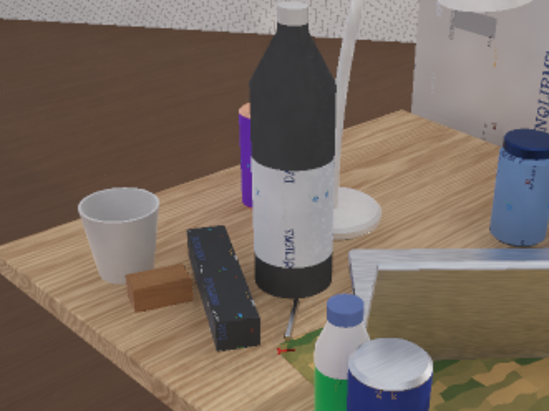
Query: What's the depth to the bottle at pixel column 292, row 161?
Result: 88.4 cm
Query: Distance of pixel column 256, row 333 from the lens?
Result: 87.4 cm
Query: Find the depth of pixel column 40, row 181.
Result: 264.8 cm
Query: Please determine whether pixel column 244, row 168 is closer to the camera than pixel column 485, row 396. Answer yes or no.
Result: No
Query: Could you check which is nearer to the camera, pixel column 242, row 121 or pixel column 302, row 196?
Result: Pixel column 302, row 196
